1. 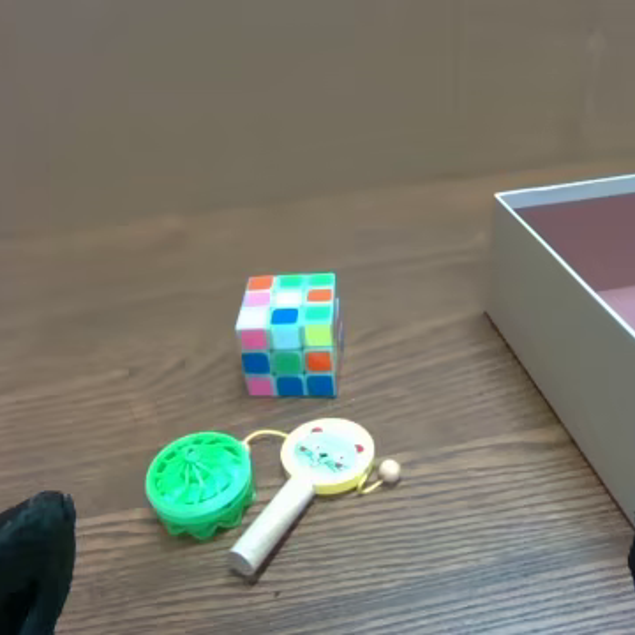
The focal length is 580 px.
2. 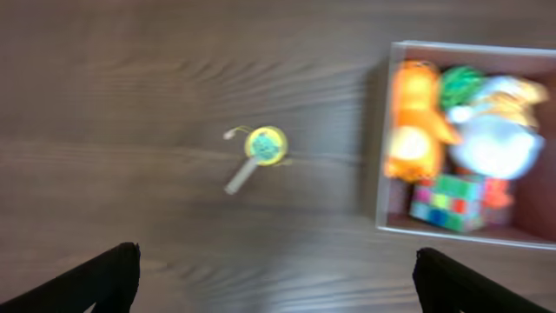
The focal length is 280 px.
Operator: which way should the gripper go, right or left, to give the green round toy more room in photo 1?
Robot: right
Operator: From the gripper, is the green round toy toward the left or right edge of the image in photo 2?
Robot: right
